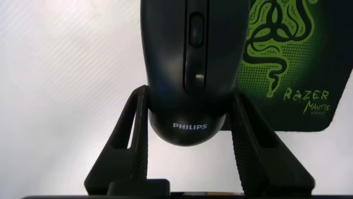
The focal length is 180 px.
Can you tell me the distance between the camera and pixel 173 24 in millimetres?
88

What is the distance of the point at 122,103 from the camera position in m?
0.23

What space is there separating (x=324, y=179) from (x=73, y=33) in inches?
18.14

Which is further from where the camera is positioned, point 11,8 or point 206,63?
point 11,8

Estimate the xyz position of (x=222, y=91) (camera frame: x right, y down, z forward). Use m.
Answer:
(0.027, -0.004, 0.100)

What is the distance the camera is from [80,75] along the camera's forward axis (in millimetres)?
217

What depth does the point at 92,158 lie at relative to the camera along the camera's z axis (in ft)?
0.83

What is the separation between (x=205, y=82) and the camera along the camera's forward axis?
3.76 inches

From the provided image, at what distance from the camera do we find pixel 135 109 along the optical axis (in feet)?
0.35

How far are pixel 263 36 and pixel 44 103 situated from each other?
29.0 cm

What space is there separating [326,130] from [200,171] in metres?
0.21

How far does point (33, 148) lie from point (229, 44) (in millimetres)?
281

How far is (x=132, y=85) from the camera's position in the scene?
0.23 meters

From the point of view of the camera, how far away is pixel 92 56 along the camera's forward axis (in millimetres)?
212

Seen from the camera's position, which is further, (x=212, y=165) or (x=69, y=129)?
(x=212, y=165)

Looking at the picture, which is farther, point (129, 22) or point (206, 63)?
point (129, 22)

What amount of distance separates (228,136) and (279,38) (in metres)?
0.15

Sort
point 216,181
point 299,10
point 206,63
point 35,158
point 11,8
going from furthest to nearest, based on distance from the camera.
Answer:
1. point 216,181
2. point 35,158
3. point 299,10
4. point 11,8
5. point 206,63

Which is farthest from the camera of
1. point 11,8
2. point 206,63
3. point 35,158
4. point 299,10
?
point 35,158

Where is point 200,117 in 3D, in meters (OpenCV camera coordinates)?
(0.016, 0.011, 0.103)

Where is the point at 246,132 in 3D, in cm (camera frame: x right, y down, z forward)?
(3.6, 1.7, 8.6)

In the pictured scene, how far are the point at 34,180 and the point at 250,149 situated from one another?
30.5 cm

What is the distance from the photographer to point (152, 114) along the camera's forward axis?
11.5 centimetres
